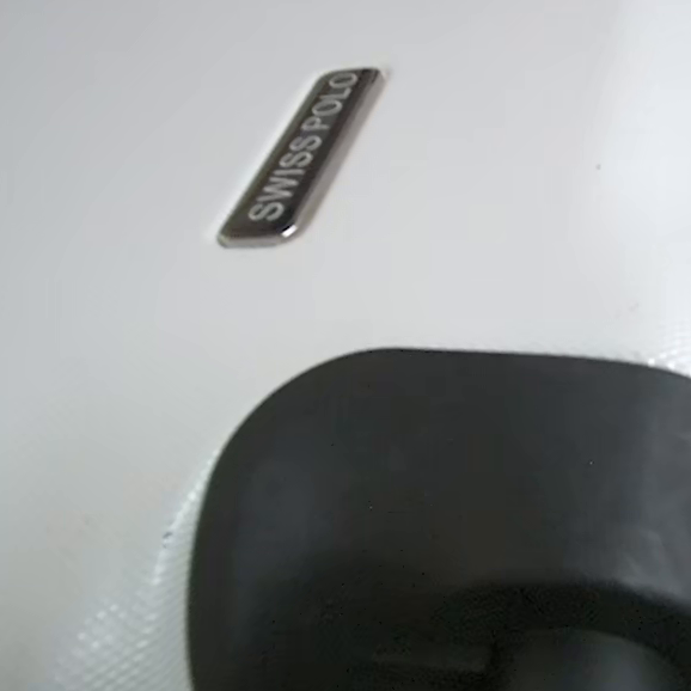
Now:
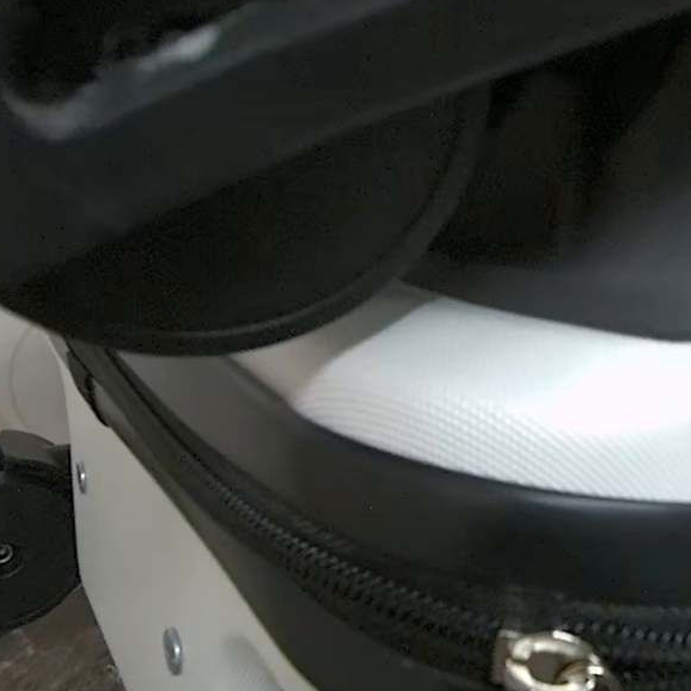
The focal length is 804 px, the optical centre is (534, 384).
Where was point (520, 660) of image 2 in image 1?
moved
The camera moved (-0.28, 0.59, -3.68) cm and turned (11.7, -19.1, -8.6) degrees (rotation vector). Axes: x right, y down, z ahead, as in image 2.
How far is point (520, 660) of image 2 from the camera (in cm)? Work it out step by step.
Same point in image 1: it moved, so can't triangulate
Estimated depth ≈ 10.4 cm
